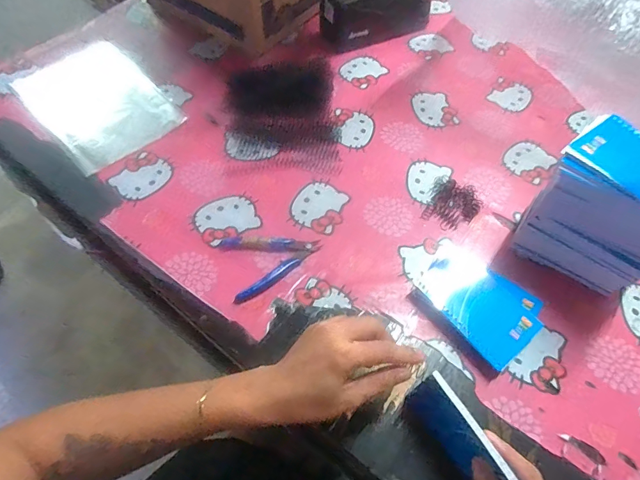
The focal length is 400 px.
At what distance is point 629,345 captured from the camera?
46.5 cm

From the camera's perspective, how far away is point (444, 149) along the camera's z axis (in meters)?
0.623

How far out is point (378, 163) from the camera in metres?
0.608

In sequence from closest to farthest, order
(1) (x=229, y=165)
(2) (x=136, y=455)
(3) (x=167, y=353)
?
(2) (x=136, y=455) < (1) (x=229, y=165) < (3) (x=167, y=353)

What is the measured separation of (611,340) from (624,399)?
0.220ft

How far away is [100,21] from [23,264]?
3.461 feet

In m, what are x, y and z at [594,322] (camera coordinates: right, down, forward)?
(0.336, 0.101, 0.476)

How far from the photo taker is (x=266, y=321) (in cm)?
47.8

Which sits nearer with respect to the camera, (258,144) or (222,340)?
(222,340)

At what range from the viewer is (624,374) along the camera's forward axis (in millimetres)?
448

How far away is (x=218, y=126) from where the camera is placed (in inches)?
25.27

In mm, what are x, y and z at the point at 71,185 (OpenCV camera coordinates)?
(-342, -76, 574)

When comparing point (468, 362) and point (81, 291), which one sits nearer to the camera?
point (468, 362)

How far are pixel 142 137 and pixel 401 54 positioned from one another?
484 millimetres

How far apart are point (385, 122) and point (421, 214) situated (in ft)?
0.615

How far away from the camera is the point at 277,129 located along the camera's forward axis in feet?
2.074

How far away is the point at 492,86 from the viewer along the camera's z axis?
707 mm

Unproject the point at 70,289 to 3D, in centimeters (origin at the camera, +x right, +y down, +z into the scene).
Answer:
(-86.3, 17.0, 144.0)

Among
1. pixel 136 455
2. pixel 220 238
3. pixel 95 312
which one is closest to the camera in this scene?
pixel 136 455

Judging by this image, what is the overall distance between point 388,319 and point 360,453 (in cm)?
14.7

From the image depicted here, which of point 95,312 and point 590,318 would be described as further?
point 95,312

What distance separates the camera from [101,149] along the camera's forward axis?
609mm

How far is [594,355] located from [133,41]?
0.897 meters
